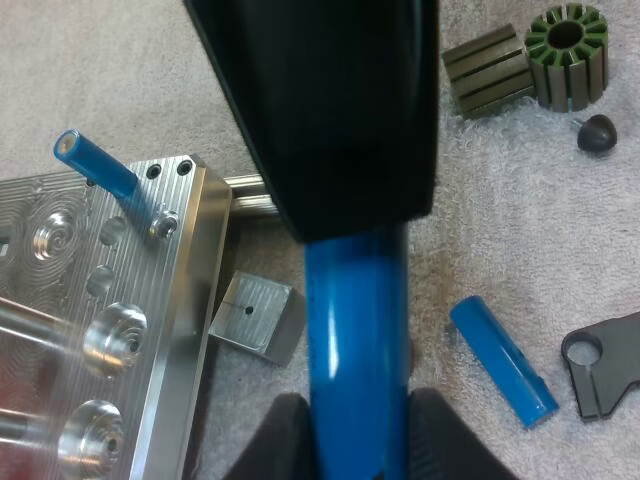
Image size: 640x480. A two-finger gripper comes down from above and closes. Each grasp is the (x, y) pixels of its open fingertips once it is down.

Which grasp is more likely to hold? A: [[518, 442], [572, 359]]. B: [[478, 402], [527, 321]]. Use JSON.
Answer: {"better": "B", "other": "blocked"}

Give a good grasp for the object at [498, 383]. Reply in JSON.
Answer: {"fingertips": [[467, 384], [539, 338]]}

